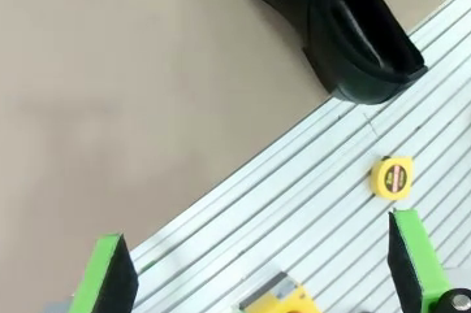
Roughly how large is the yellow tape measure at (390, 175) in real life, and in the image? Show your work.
True span ≈ 5.9 cm
Edge pixels: (390, 157), (390, 200)
Apparent span = 200 - 157 = 43 px
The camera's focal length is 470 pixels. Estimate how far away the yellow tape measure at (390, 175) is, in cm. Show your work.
Depth = focal length * true span / apparent span = 470 * 5.9 / 43 = 64.5 cm
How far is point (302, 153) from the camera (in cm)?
60.0
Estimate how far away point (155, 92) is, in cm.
39.9
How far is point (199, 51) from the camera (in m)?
0.413
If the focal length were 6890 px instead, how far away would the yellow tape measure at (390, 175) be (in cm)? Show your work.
Depth = focal length * true span / apparent span = 6890 * 5.9 / 43 = 945.4 cm
